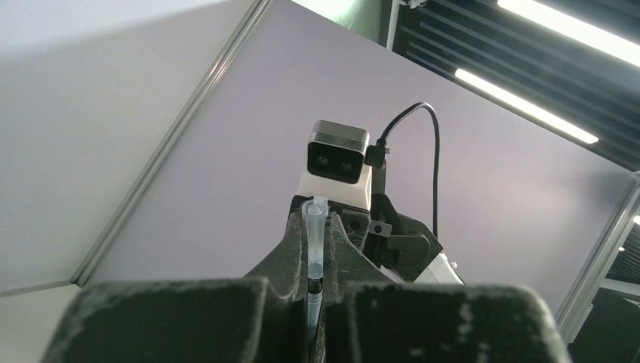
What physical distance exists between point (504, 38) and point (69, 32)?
2.718 meters

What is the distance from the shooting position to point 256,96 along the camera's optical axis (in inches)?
34.66

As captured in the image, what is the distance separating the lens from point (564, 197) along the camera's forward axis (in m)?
0.763

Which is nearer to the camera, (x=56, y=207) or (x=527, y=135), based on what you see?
(x=56, y=207)

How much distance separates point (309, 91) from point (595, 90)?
242.5cm

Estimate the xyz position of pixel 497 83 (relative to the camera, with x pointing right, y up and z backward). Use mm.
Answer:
(1537, 863, -2808)

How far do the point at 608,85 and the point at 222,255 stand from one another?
267.1 cm

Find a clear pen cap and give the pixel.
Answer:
[315, 234]

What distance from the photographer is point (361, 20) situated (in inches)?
103.83

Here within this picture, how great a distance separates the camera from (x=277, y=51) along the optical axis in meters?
0.895

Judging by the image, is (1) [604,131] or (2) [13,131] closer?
(2) [13,131]

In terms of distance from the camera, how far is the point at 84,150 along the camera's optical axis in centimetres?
66.6

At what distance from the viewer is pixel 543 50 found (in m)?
2.244

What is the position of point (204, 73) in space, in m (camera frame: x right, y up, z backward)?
(-0.317, 0.296, -0.877)

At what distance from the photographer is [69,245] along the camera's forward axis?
0.752 meters

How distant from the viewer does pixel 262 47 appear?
0.902 metres

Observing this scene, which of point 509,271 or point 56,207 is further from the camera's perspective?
point 509,271

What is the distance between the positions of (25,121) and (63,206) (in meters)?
0.222
